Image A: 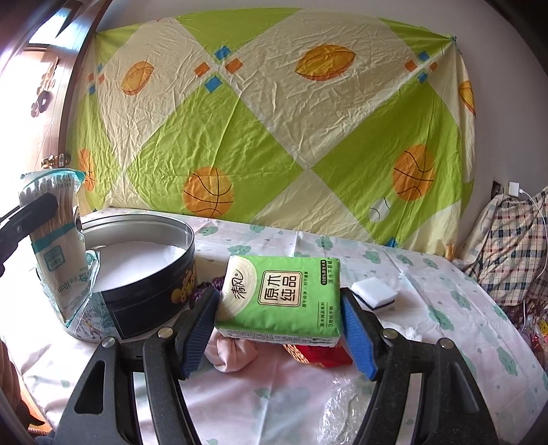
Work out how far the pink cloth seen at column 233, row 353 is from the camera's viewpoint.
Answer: 0.163 m.
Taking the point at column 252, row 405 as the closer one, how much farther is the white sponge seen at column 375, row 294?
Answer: 0.134 m.
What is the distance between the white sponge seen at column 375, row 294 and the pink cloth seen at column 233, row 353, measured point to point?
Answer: 0.207 m.
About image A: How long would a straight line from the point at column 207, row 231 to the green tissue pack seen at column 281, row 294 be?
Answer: 0.433 m.
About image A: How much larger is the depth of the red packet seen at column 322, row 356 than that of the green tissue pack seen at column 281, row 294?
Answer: 0.051 m.
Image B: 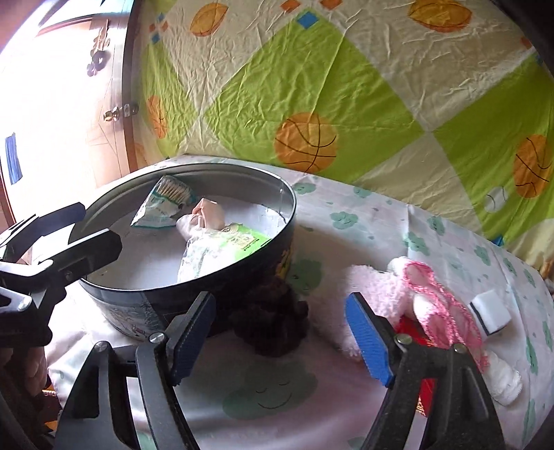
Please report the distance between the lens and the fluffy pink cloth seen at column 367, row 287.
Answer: 0.150 m.
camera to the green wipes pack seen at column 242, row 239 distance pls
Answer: 0.207 m.
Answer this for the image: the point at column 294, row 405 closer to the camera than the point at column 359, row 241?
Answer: Yes.
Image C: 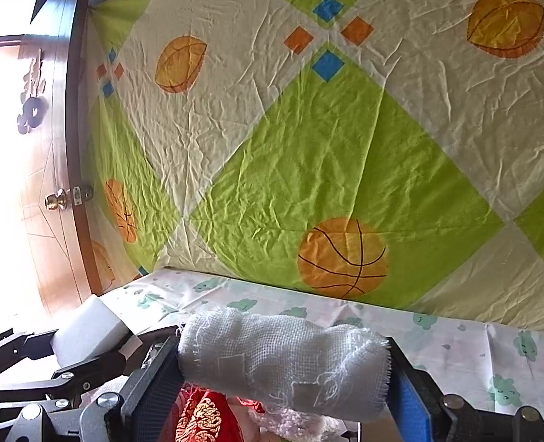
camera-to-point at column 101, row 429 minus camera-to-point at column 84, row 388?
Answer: -0.071 m.
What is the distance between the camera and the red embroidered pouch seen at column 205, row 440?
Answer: 0.151 m.
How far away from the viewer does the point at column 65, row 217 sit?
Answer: 0.743 m.
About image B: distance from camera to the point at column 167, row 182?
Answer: 0.282 m.
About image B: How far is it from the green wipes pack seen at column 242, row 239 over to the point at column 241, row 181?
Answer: 0.145 m.
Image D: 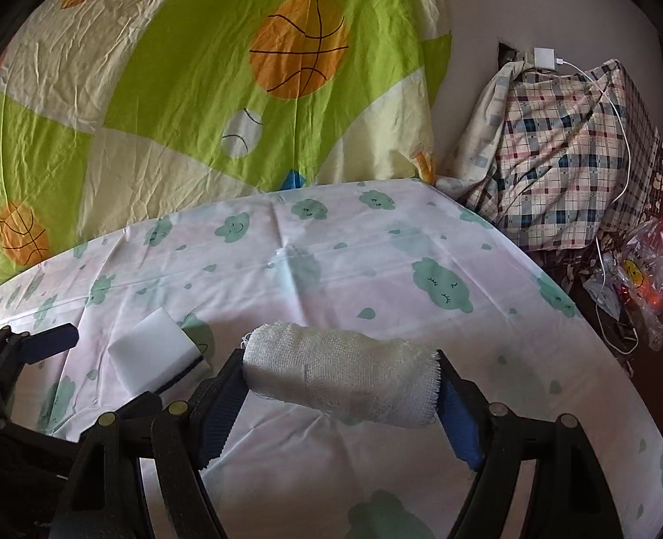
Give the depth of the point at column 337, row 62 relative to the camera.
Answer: 0.290 m.
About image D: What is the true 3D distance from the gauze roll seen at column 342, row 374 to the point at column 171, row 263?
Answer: 0.248 m.
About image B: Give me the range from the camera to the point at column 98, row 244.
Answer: 0.082 m.
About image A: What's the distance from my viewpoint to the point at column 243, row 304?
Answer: 0.105 m.
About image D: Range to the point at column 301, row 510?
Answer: 0.092 m.
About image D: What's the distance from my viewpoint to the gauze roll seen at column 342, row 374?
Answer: 0.093 m.
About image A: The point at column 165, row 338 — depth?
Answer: 0.068 m.
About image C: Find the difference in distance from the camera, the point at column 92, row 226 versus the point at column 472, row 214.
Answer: 0.465 m.
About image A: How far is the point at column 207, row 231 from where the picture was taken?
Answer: 0.502 m.
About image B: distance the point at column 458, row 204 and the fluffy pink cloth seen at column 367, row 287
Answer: 0.387 m.
